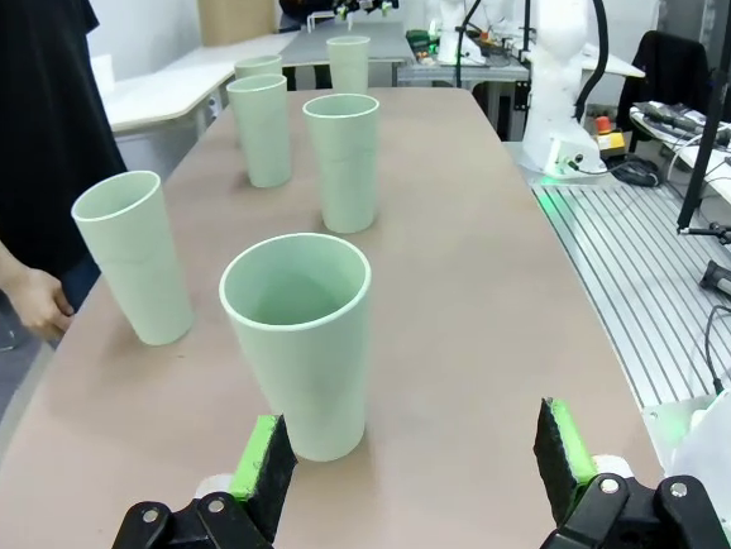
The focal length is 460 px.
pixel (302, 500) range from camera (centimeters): 31
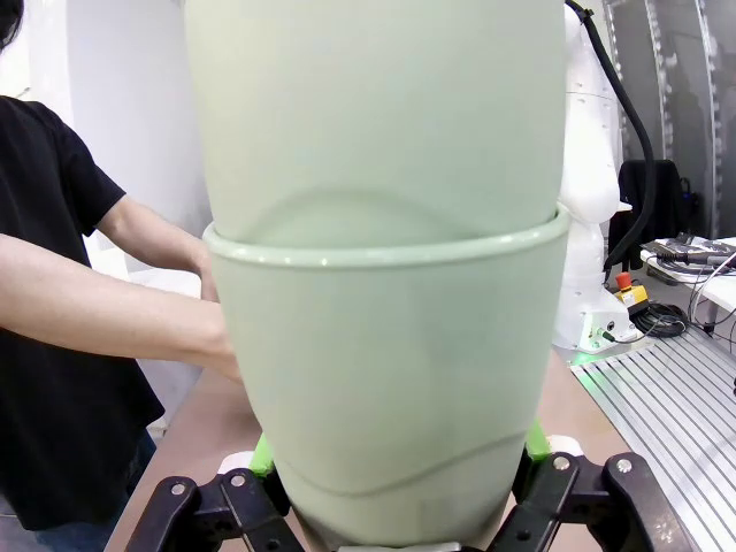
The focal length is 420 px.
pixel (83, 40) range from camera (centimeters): 134
